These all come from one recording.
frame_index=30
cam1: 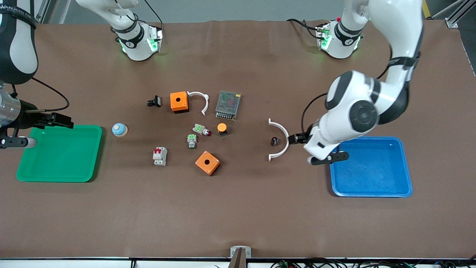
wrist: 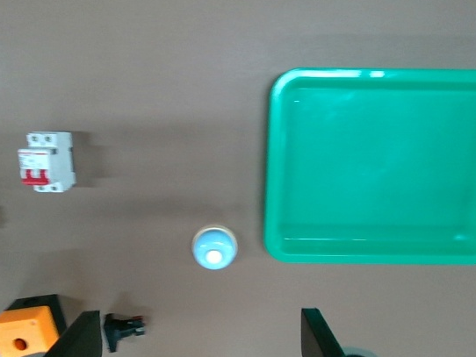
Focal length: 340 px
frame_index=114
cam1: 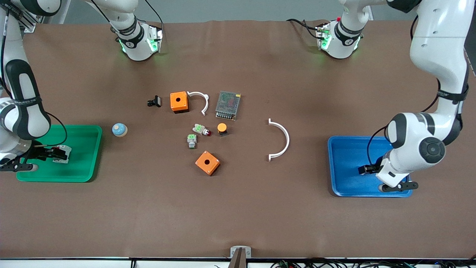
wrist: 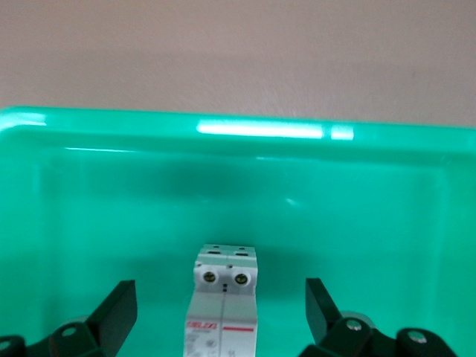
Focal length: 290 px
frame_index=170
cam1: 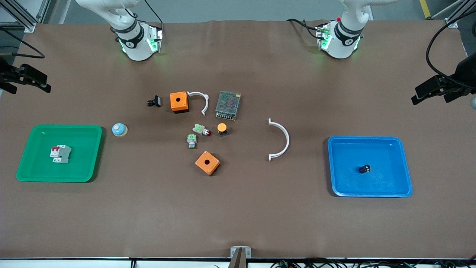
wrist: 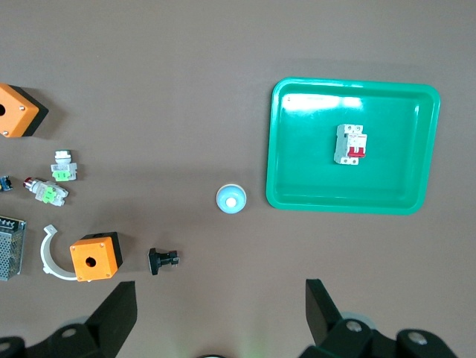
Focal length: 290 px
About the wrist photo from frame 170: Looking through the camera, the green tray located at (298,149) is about 23.9 in away.
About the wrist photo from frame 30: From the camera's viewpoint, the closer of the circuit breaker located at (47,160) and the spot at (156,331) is the circuit breaker located at (47,160).
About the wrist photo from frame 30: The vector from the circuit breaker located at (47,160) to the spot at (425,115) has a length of 19.5 in.
